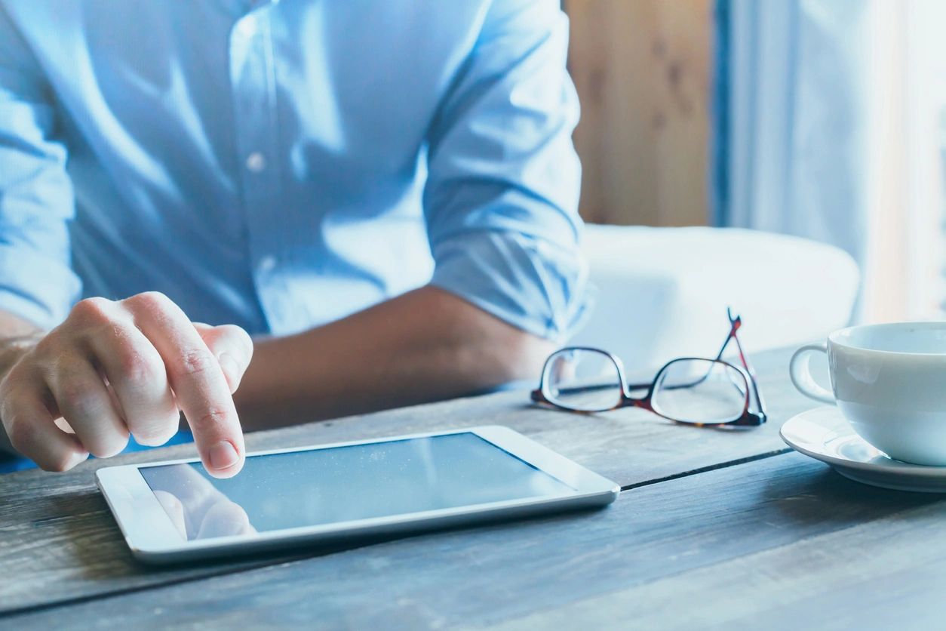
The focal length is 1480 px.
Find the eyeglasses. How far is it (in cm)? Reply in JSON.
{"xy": [666, 389], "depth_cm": 80.3}
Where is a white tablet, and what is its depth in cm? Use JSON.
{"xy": [342, 494], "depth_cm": 60.9}
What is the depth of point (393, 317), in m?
0.919
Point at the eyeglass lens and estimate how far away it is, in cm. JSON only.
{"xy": [700, 392], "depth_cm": 79.5}
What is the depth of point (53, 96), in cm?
98.5
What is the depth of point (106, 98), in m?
0.973
